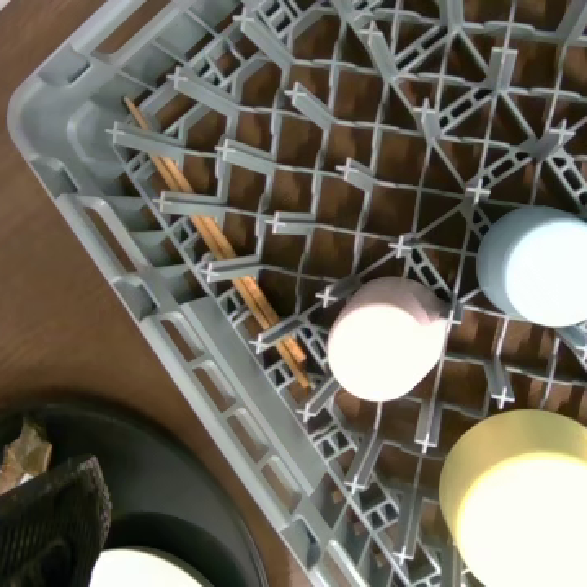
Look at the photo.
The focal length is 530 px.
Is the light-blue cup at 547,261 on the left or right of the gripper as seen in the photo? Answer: Right.
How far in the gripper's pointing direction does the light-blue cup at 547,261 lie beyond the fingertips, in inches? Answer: 7.3 inches.
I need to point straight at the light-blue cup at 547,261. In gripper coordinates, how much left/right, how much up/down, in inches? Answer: Right by 3.9 inches, down by 1.1 inches.
